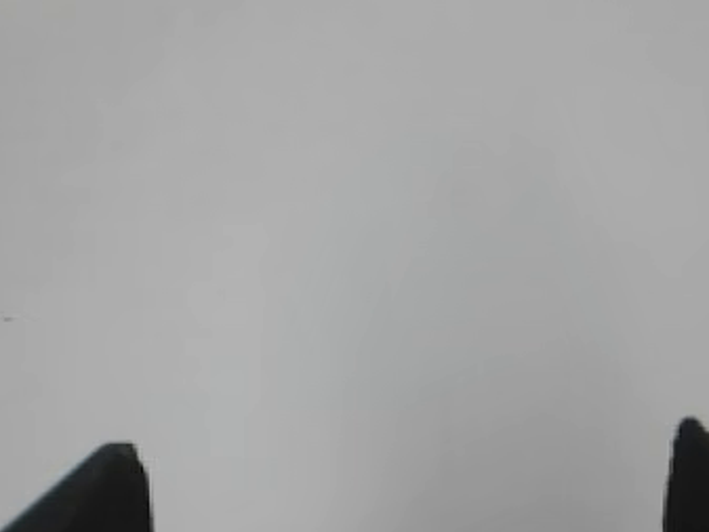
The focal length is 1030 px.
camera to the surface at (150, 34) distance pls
0.486 m
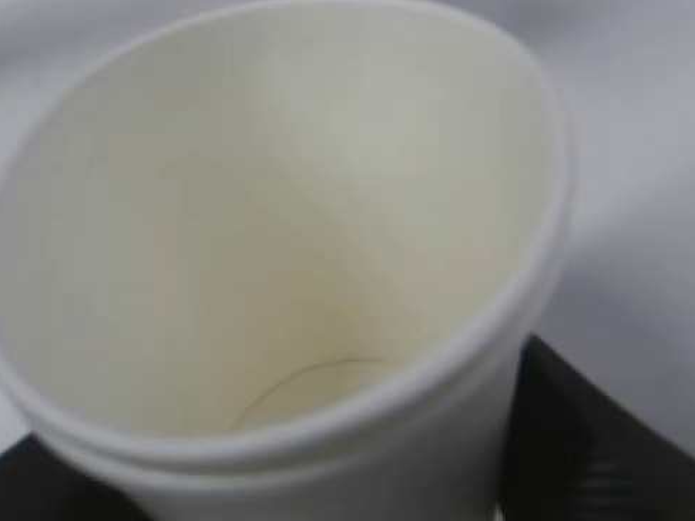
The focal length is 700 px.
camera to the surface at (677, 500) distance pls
0.072 m
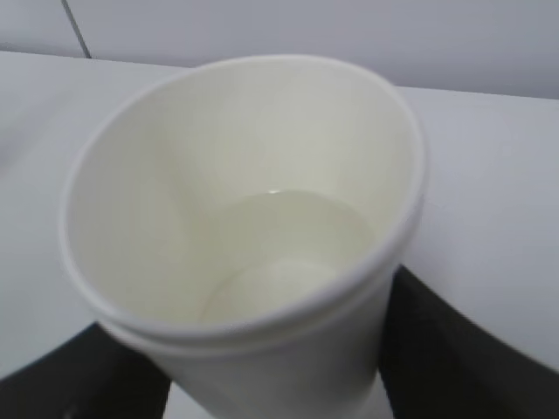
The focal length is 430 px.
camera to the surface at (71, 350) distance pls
0.076 m
